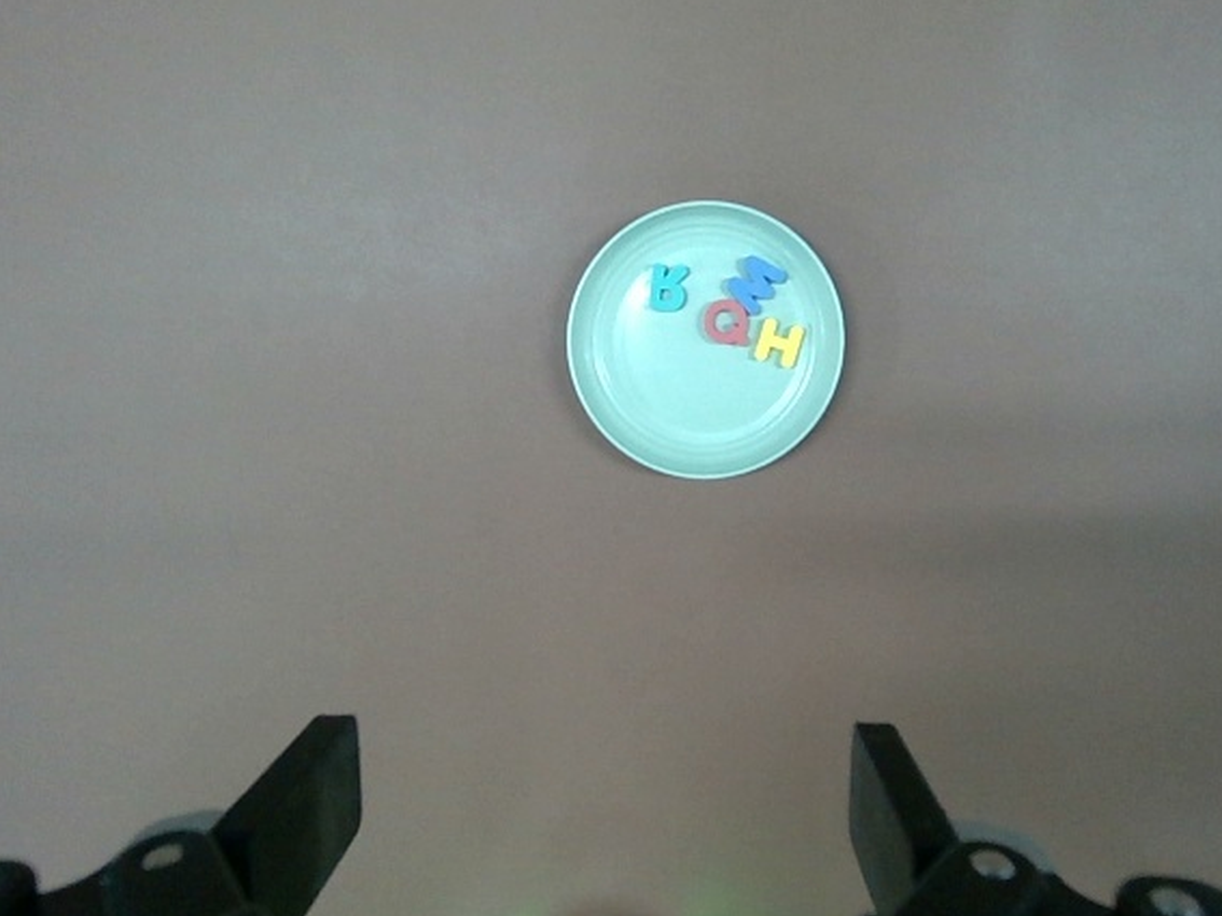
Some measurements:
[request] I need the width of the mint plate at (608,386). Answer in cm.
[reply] ~20.2 centimeters
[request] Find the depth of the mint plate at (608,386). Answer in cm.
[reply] ~62.7 centimeters
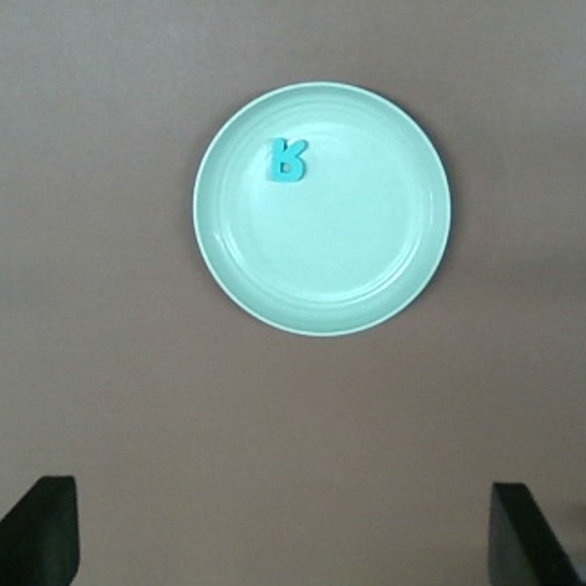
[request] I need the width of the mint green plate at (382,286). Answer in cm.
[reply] ~20.2 centimeters
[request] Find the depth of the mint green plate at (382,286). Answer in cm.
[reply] ~57.0 centimeters
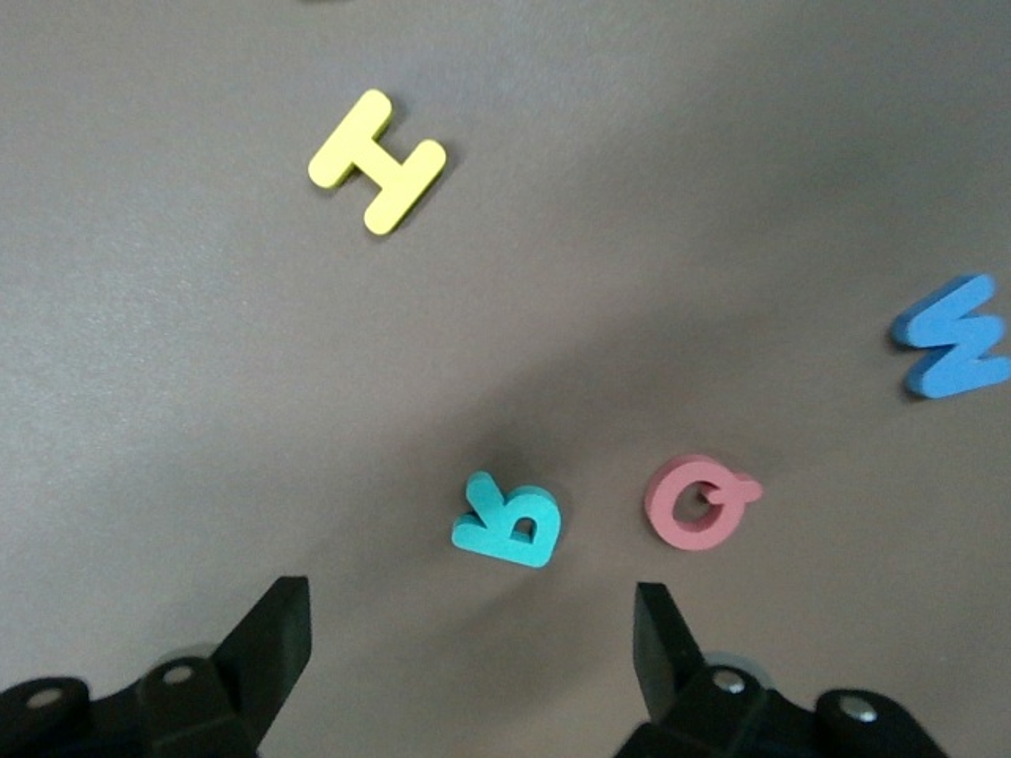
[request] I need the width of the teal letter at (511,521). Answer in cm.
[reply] ~3.0 centimeters
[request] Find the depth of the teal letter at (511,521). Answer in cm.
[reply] ~20.3 centimeters
